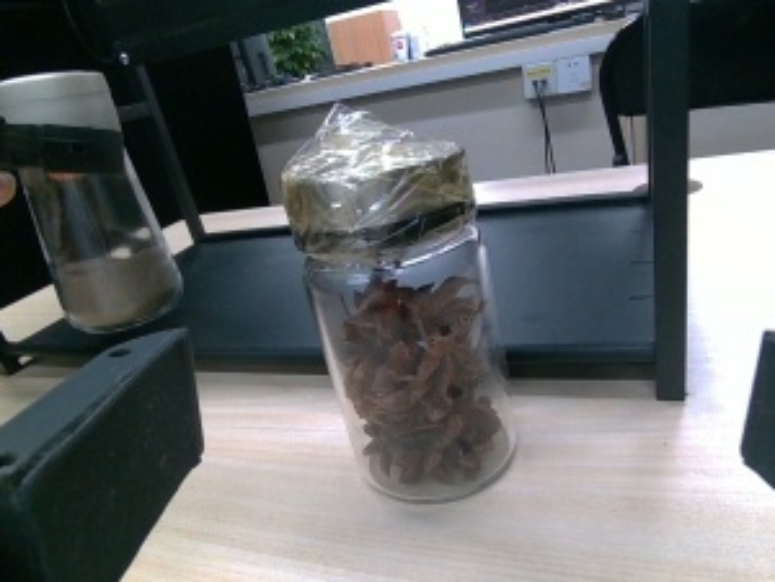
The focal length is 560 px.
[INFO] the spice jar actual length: 14.1 cm
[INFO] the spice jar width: 6.1 cm
